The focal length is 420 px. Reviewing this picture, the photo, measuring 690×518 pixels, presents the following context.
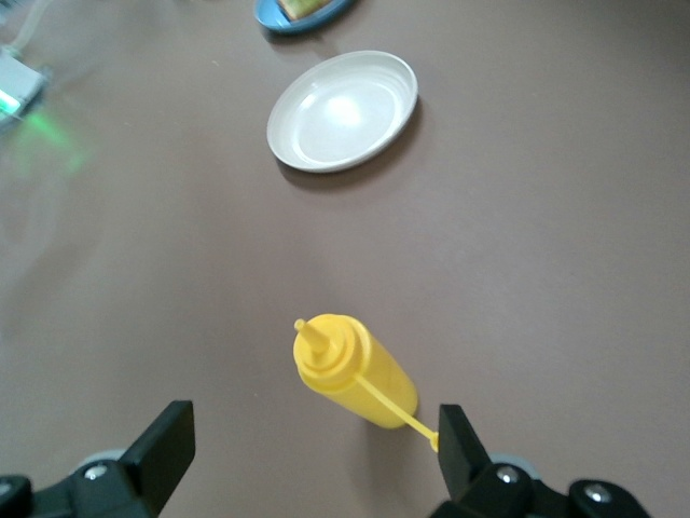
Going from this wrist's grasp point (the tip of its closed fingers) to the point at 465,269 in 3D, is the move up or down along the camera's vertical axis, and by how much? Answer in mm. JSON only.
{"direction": "up", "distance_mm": 52}

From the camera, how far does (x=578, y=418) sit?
301 mm

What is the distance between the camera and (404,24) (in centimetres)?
59.5

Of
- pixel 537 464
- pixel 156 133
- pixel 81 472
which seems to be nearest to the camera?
pixel 81 472

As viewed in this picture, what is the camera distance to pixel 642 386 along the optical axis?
0.296m

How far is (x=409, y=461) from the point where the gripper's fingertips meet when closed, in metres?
0.199

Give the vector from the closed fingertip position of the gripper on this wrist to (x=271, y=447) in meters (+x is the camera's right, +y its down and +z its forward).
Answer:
(-0.058, 0.107, 0.207)

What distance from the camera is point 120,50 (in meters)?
0.901

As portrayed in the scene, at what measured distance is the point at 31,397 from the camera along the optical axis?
0.502 meters

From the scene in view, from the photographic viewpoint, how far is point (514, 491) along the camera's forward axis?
9.7 cm

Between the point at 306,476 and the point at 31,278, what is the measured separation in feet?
1.758

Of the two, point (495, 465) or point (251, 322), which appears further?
point (251, 322)

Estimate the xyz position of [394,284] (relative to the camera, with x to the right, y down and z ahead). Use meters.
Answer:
(0.045, 0.023, 0.405)

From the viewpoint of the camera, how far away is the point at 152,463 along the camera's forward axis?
118 mm

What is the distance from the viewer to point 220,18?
805 mm

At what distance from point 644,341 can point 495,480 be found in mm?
278

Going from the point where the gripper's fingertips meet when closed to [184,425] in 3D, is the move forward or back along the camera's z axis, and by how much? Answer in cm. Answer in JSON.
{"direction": "back", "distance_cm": 2.1}

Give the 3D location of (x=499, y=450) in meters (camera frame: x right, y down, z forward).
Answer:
(0.113, 0.141, 0.308)

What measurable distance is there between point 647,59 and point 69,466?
73.5 centimetres

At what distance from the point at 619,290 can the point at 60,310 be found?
651 millimetres

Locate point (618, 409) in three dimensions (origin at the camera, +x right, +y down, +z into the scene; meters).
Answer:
(0.193, 0.106, 0.295)

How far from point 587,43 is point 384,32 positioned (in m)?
0.271

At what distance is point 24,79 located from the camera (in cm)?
94.3

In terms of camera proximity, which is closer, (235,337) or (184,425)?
(184,425)

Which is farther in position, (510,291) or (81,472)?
(510,291)

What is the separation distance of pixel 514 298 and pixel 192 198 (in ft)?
1.432

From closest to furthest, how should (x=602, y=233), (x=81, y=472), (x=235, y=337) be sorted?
(x=81, y=472) < (x=602, y=233) < (x=235, y=337)
